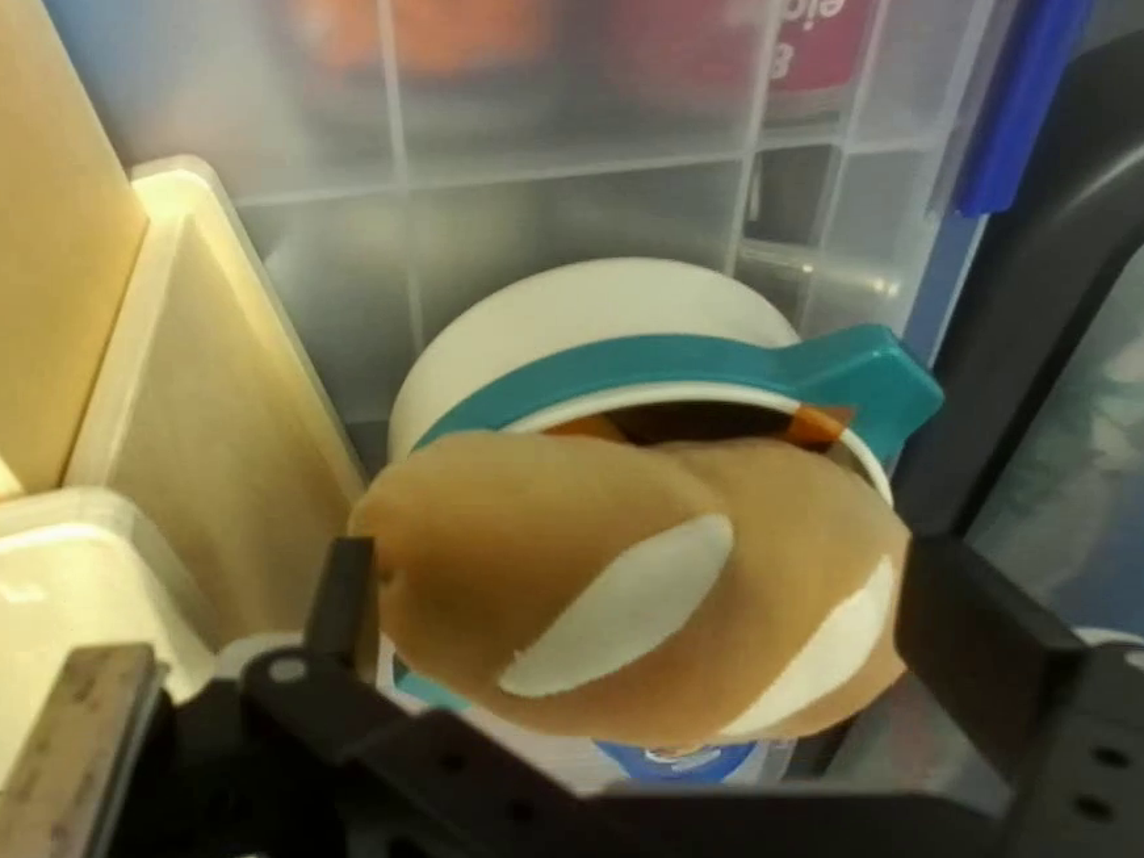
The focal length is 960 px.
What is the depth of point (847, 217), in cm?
24.8
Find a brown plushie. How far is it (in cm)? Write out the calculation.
Pixel: (637, 593)
Opposite edges: (625, 742), (631, 445)
Size in pixels = sqrt((631 - 625)^2 + (742 - 445)^2) = 297 px
Physical size ≈ 5.5 cm
Depth = focal length * physical size / size in pixels = 960 * 5.5 / 297 = 17.8 cm
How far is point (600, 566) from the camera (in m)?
0.165
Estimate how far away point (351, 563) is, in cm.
14.5
